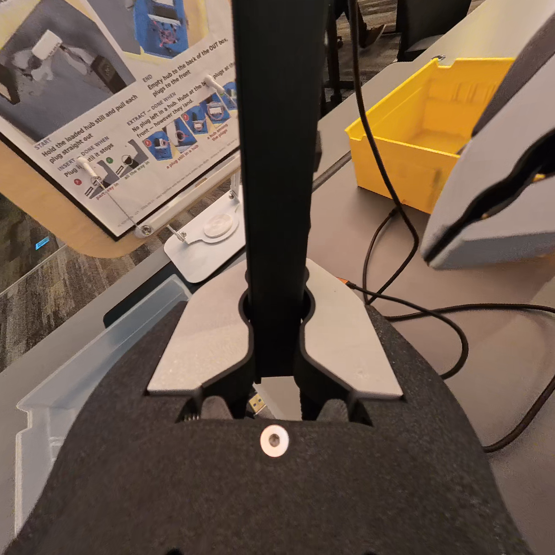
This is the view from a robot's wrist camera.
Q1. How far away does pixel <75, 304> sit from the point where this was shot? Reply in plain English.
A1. Looks like 1.683 metres.

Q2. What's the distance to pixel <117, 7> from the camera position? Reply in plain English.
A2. The camera is 0.233 metres from pixel <117, 7>.

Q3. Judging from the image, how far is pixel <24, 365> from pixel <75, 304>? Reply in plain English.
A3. I'd say 1.604 metres.

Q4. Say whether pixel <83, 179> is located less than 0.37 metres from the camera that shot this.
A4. Yes

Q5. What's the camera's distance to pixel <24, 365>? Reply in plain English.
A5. Somewhere near 0.427 metres.

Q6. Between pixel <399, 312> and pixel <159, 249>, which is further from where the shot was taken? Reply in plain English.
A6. Pixel <159, 249> is farther.

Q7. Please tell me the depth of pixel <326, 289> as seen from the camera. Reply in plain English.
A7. Maybe 0.103 metres.

